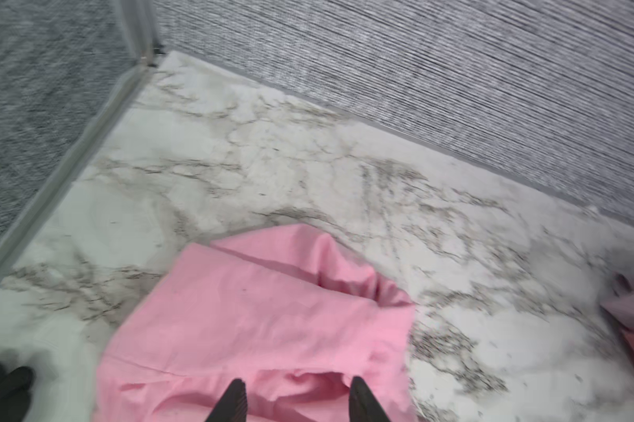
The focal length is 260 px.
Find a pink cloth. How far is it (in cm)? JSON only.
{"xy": [268, 308], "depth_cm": 25.0}
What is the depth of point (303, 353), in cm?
22.9
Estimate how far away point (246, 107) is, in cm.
39.1
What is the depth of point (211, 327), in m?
0.244
